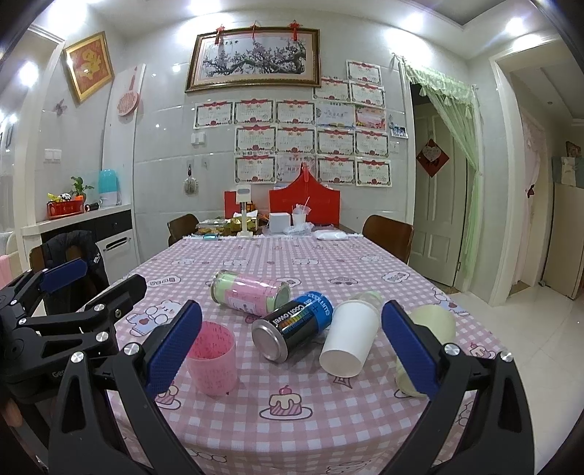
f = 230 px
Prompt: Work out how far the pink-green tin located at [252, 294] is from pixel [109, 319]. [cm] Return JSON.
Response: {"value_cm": 27.6}

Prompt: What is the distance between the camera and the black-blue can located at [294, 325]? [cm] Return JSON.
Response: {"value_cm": 26.5}

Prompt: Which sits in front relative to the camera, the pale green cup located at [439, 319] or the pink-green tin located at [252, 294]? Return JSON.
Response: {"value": "pale green cup"}

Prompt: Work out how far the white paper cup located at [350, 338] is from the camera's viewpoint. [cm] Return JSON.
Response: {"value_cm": 23.7}

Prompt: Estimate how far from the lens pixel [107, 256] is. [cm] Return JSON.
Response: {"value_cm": 109.9}

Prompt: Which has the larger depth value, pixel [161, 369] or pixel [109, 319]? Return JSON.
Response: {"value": "pixel [109, 319]"}

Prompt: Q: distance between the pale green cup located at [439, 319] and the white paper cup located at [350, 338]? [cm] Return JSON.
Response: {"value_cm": 11.5}

